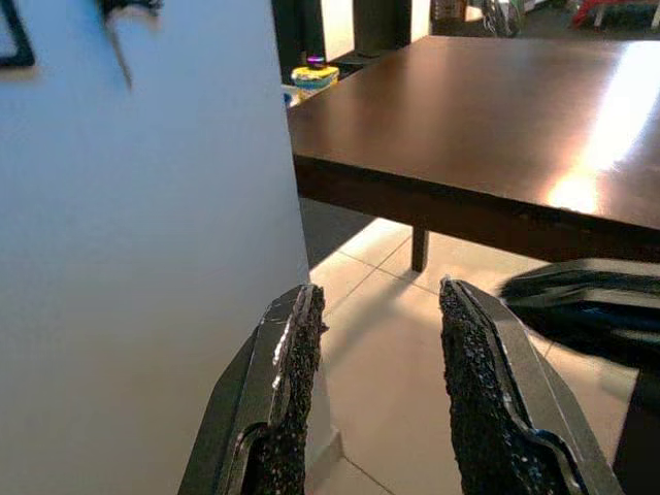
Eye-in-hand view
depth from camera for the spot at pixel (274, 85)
44.6 cm.
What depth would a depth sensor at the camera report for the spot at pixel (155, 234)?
39.0 cm.
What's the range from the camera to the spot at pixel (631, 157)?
44.7 cm.
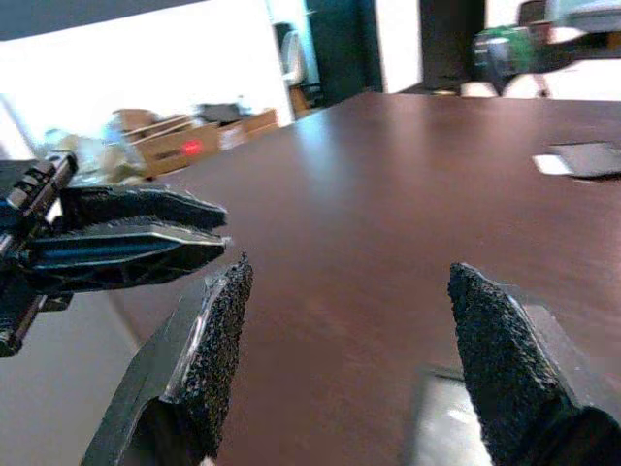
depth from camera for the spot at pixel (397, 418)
19.9 cm.
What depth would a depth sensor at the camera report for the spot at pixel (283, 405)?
22.4 cm.
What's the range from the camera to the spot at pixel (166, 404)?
6.5 cm.
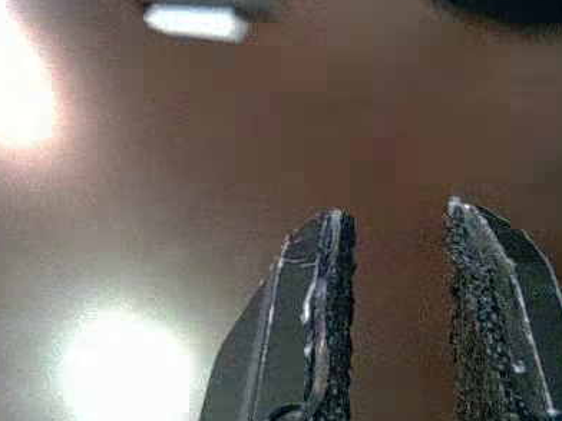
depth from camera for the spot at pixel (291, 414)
6.8 cm.
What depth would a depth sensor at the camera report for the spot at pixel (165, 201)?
27.8 cm.
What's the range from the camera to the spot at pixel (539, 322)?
7.3 cm.
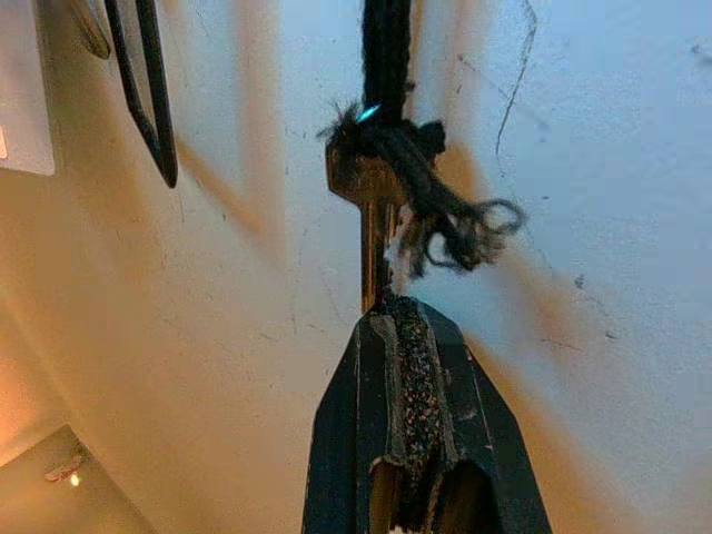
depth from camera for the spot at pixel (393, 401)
7.3 cm.
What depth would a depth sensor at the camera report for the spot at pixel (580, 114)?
7.3 cm.
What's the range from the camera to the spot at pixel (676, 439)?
8.7 cm.
